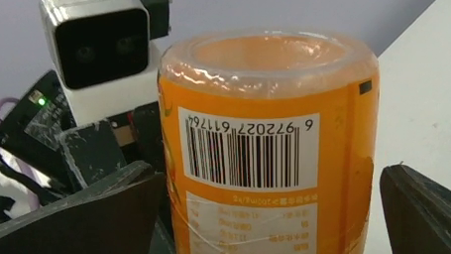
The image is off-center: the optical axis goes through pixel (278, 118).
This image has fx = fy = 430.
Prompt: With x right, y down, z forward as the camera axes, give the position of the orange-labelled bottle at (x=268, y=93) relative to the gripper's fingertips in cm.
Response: (0.1, -2.4, -5.3)

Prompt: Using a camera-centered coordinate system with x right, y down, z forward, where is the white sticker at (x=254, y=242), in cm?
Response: (-0.6, 3.2, 11.0)

